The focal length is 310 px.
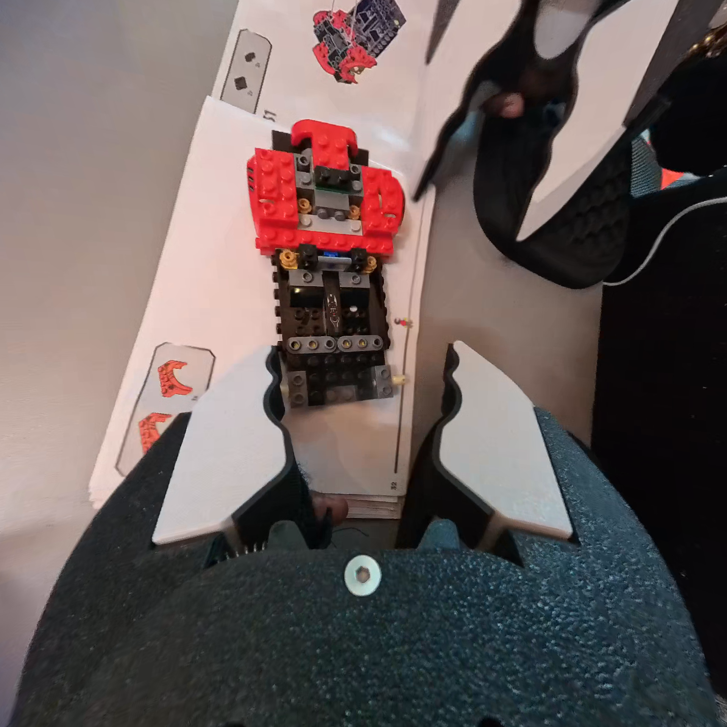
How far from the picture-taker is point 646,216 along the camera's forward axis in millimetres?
223

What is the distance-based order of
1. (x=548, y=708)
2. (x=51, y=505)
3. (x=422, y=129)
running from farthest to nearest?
(x=422, y=129) → (x=51, y=505) → (x=548, y=708)

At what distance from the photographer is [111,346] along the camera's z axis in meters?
0.12

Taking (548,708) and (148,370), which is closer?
(548,708)

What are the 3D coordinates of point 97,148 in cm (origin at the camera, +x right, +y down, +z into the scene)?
(-11.8, -9.5, 13.5)

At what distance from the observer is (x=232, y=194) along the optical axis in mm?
148

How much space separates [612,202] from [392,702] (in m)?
0.30

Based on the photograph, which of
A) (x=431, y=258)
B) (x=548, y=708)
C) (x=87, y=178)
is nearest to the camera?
(x=548, y=708)

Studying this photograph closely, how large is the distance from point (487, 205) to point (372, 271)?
101 millimetres

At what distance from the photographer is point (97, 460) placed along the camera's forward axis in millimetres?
117

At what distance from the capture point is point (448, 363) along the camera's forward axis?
4.68 inches

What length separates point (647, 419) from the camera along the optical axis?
180mm

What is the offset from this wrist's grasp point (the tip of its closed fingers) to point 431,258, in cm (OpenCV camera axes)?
(4.2, -5.5, 4.1)

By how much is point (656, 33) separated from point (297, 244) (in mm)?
160

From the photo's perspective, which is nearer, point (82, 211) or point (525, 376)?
point (82, 211)

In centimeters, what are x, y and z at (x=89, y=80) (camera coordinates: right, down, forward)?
(-12.5, -12.9, 13.9)

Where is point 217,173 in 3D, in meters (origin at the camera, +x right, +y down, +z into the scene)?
(-0.070, -0.091, 0.146)

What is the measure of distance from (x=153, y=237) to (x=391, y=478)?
159 mm

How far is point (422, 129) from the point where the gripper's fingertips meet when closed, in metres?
0.11

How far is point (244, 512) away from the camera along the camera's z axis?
2.50 inches

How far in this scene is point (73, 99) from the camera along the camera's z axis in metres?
0.14

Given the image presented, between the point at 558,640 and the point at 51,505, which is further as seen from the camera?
the point at 51,505

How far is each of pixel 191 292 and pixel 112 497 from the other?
3.79 inches

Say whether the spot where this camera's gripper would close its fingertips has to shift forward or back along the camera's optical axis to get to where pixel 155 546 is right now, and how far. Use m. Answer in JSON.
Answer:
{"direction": "back", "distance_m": 0.086}

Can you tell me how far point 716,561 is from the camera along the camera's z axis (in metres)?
0.14

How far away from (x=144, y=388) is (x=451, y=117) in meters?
0.18

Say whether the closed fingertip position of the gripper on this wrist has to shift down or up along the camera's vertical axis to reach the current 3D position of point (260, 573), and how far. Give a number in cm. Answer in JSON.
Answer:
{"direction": "down", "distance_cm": 4.3}
